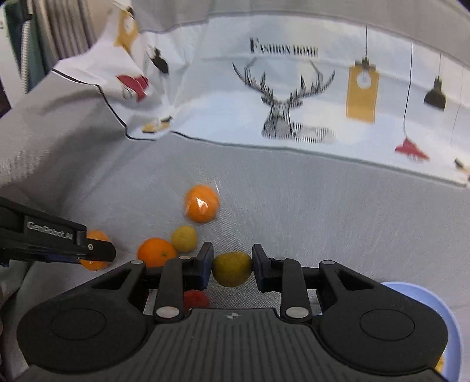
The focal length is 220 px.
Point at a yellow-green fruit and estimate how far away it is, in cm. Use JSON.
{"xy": [231, 269], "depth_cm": 12.1}
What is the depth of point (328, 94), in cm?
35.6
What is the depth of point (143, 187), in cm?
27.7
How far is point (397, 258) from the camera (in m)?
0.18
